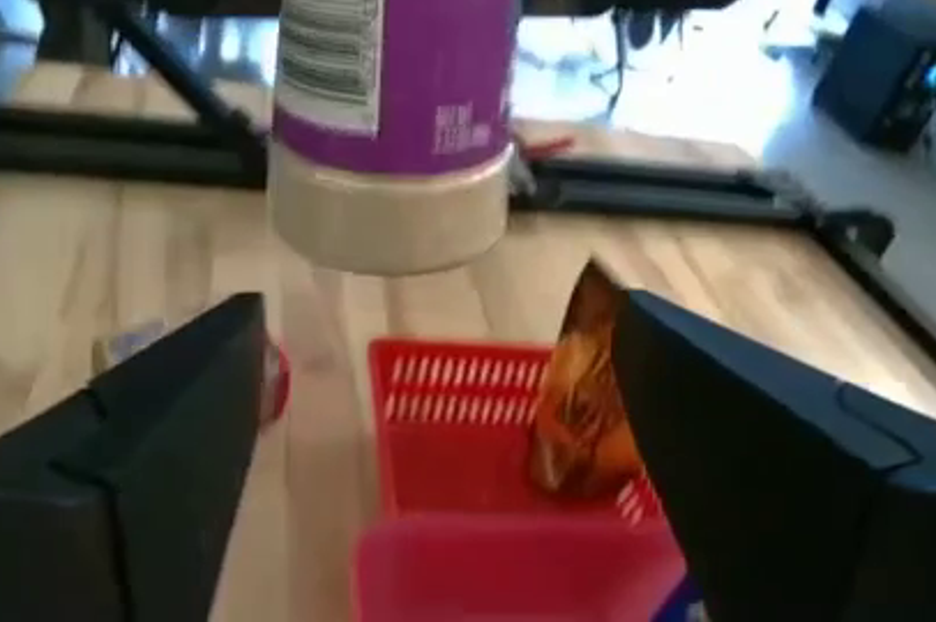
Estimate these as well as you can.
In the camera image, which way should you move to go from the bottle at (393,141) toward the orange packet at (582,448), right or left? right
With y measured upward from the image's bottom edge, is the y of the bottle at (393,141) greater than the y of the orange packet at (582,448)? yes
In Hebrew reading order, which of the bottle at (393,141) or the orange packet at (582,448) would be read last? the bottle
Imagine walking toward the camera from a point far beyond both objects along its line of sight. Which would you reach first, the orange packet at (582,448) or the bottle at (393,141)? the orange packet
